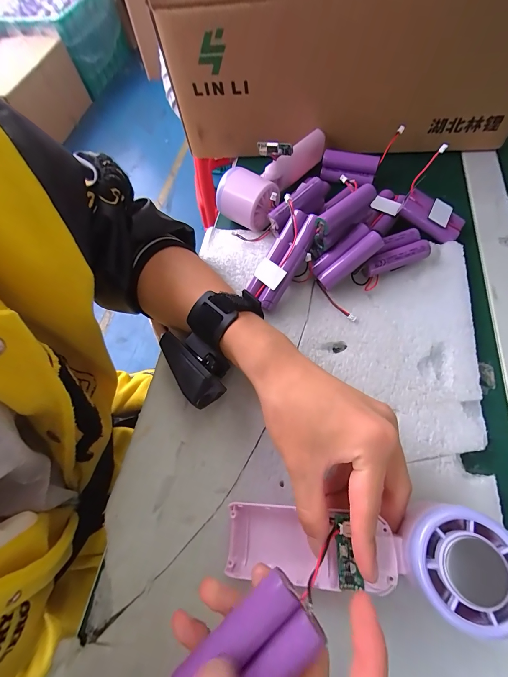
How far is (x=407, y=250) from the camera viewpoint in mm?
291

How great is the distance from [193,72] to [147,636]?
52.1 cm

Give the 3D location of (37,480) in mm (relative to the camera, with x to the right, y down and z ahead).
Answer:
(-171, 112, 236)

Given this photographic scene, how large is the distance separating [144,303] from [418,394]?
0.26 meters

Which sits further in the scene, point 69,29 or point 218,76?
point 69,29

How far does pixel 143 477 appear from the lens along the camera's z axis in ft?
0.78

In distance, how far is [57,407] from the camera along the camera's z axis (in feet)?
0.67

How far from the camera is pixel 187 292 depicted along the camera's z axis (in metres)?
0.25

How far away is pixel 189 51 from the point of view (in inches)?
12.80

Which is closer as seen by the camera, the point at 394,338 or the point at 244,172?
the point at 394,338

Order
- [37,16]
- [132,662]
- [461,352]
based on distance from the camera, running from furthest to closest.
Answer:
[37,16]
[461,352]
[132,662]

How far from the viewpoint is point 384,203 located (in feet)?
1.11

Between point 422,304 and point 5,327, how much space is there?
319 millimetres

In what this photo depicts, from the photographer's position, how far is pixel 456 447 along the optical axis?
22.8 centimetres

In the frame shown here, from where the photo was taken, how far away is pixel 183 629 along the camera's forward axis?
0.15 meters

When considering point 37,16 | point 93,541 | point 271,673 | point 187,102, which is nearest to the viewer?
point 271,673

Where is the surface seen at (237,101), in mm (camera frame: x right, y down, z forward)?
(-20, -287, 363)

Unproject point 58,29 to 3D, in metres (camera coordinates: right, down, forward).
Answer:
(-1.079, -1.704, 1.652)

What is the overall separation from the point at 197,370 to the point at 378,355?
16.0 cm

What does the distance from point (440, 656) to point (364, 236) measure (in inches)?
12.01

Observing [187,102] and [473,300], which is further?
[187,102]

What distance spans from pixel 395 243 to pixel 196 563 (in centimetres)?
32.4

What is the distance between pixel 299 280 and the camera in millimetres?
312
